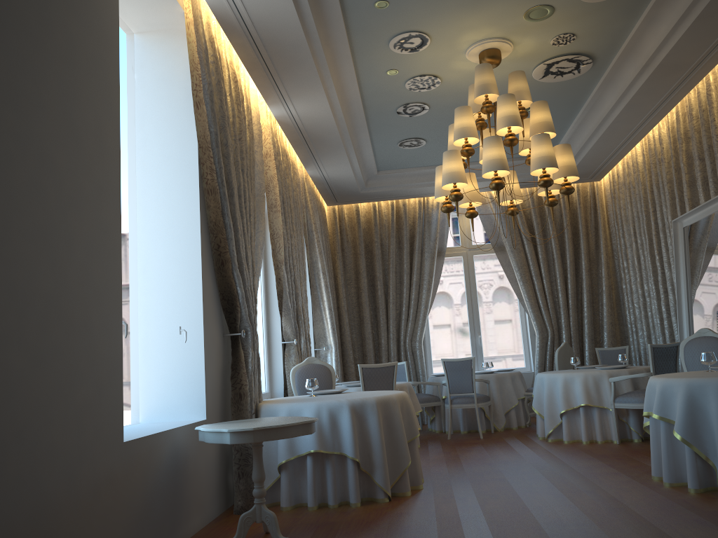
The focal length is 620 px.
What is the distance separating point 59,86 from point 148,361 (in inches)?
96.8

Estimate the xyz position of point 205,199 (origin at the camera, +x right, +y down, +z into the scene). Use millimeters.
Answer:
(-1291, -585, 5217)

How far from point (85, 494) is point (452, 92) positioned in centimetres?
616

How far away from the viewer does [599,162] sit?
1002 centimetres

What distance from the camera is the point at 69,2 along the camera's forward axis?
10.8 feet

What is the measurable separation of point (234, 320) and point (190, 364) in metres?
0.66

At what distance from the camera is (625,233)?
405 inches

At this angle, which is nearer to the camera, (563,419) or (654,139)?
(563,419)

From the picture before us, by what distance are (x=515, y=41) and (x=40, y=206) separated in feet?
17.1

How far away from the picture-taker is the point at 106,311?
11.2ft

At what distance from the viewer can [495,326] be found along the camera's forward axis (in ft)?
58.1

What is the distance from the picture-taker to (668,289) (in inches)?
345

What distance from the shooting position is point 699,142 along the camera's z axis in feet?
24.8

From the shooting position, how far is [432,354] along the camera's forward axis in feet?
58.3

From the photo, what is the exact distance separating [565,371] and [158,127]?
566 cm

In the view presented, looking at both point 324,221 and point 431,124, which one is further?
point 324,221

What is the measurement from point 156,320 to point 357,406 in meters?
1.77

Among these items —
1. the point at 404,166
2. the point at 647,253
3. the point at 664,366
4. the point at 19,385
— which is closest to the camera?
the point at 19,385

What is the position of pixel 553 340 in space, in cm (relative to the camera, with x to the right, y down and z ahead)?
(337, 123, 1077)

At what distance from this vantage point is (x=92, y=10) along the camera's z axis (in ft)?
11.6

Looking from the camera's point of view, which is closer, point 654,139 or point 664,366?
point 664,366

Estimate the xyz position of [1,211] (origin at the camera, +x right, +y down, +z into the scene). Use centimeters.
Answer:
(-149, -24, 259)

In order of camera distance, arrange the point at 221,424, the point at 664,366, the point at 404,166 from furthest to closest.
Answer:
the point at 404,166, the point at 664,366, the point at 221,424
